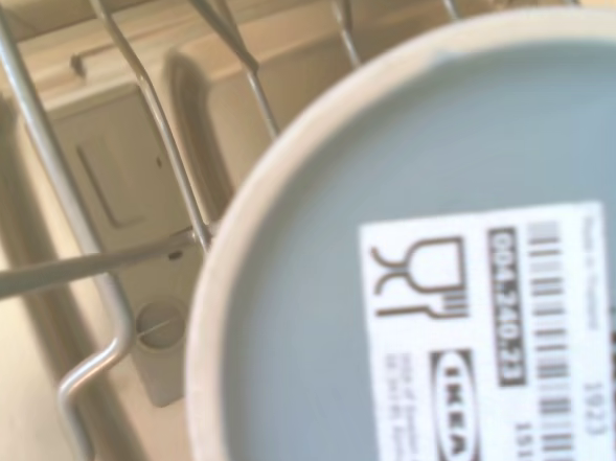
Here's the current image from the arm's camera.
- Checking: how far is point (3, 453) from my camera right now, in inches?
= 15.4
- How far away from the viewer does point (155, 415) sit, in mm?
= 411
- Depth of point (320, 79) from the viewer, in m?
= 0.456
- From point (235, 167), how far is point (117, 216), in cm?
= 9.0
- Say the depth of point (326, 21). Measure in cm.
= 45.5
